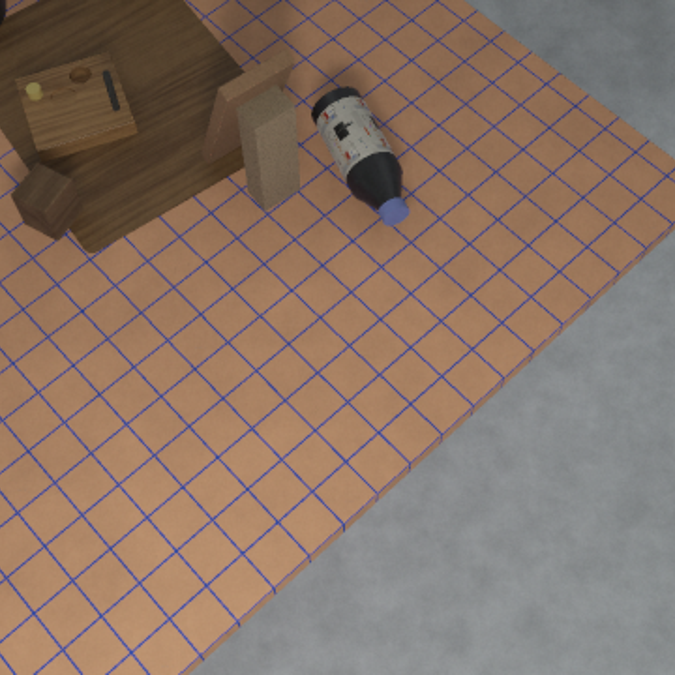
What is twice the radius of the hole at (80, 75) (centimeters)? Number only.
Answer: 2.5
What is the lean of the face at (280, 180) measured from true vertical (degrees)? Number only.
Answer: 0
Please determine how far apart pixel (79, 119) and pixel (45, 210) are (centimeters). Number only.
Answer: 14.8
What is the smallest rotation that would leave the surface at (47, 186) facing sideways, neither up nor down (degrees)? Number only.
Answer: 89
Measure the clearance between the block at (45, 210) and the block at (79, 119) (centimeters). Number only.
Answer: 4.3
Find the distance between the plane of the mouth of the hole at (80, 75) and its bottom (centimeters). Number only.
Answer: 1.2
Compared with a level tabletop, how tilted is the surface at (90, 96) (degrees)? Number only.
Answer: 0
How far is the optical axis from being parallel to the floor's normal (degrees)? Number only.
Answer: 26
